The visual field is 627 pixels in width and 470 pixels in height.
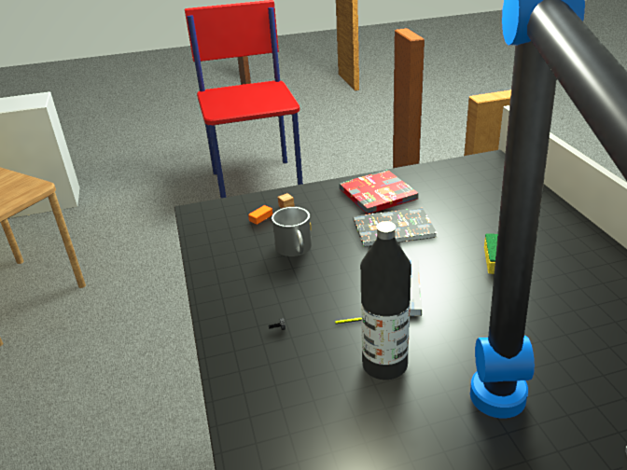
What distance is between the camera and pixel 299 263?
1458 millimetres

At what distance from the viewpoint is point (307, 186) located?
5.851 feet

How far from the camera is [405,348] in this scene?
3.627 feet

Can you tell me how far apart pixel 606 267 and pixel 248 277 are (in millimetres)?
829

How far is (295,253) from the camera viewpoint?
1.48 meters

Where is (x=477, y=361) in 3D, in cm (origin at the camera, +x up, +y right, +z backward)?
(-22.0, 28.5, -104.3)

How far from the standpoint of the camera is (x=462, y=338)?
3.952ft

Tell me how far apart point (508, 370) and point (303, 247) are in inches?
23.56

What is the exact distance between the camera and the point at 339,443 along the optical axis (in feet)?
3.33

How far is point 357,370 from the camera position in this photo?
45.33 inches

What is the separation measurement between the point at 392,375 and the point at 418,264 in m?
0.35

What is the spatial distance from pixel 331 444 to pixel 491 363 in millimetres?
298

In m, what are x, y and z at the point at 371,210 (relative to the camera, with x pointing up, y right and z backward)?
(0.066, 0.158, -1.627)

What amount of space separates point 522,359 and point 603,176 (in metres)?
0.70

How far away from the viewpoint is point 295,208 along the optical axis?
4.955ft

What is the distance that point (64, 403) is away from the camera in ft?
6.47

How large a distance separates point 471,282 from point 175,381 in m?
1.11

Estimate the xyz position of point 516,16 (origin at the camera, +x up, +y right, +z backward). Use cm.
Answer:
(27.1, 25.2, -74.0)
